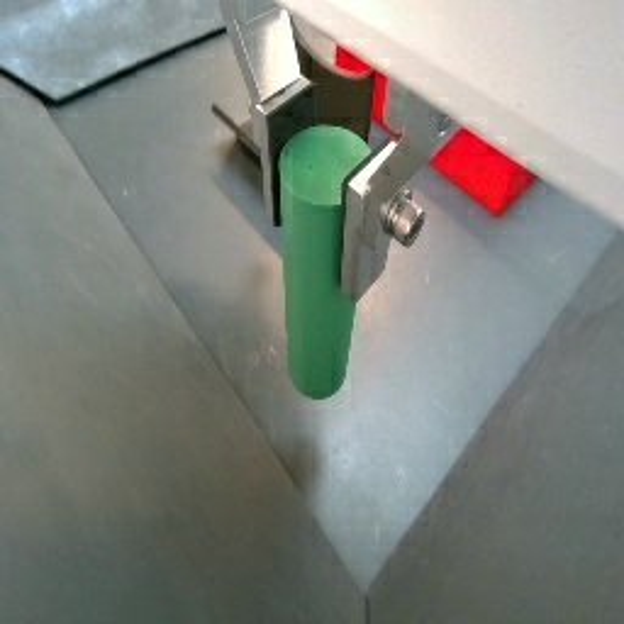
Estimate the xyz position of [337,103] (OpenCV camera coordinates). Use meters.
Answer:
(0.033, -0.158, 0.384)

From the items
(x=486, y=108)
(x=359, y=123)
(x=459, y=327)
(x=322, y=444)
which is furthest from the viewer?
(x=359, y=123)

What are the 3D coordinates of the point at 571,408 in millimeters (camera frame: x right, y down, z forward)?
(154, 42, 217)

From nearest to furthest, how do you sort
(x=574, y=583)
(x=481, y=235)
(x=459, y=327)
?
(x=574, y=583), (x=459, y=327), (x=481, y=235)

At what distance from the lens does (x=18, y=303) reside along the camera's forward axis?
0.20m

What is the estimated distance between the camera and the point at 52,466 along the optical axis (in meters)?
0.15

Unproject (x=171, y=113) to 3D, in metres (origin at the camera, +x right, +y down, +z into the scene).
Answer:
(-0.155, -0.173, 0.439)

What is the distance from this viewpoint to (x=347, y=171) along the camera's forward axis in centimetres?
12.6

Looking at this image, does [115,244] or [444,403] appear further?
[115,244]

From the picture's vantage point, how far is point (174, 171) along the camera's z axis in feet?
1.28

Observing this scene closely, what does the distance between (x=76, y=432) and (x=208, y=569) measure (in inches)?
2.86

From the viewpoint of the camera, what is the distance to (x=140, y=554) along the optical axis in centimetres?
14.5

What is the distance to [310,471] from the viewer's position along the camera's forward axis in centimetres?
24.5

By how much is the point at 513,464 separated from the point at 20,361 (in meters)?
0.25

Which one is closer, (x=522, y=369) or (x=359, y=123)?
(x=522, y=369)

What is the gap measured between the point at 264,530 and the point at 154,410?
74 mm

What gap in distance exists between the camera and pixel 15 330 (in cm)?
18.4

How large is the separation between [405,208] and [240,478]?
147mm

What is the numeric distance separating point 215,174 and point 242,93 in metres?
0.12

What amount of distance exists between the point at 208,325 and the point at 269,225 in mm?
96

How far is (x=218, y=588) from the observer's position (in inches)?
6.09

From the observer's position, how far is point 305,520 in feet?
0.70

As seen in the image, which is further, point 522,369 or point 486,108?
point 522,369
